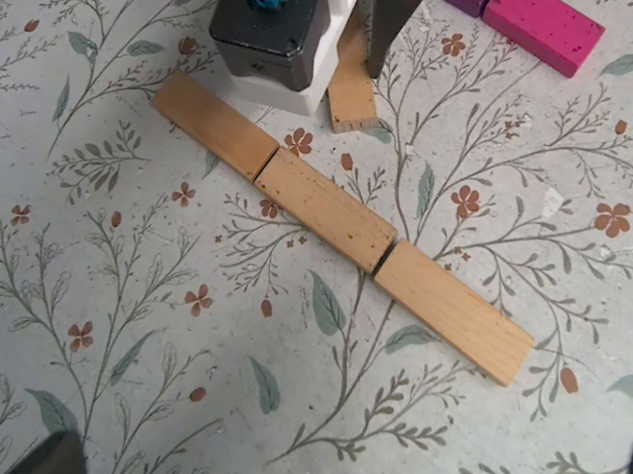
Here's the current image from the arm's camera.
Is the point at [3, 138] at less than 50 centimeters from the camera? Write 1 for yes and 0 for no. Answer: 1
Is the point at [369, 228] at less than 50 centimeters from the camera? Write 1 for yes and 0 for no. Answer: 1
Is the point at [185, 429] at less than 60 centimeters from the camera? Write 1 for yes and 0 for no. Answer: 1
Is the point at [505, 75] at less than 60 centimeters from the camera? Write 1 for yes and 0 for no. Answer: 1
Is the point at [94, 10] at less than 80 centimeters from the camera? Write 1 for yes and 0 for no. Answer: 1
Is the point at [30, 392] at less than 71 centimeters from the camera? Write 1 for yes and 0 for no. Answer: 1
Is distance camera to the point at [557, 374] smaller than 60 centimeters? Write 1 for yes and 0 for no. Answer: 1
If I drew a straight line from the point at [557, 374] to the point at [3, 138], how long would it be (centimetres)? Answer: Looks like 32 centimeters.
